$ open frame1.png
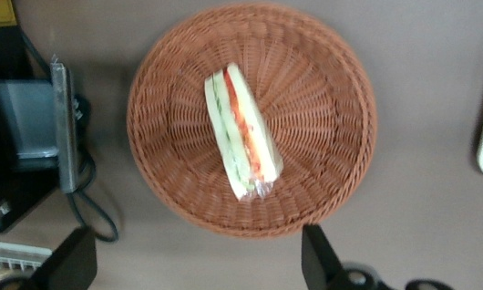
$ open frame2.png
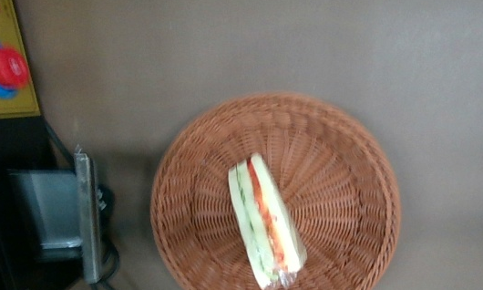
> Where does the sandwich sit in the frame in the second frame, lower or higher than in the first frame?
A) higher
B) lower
B
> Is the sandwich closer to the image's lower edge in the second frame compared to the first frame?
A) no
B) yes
B
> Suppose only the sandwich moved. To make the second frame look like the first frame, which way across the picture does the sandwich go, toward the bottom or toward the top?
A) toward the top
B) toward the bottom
A
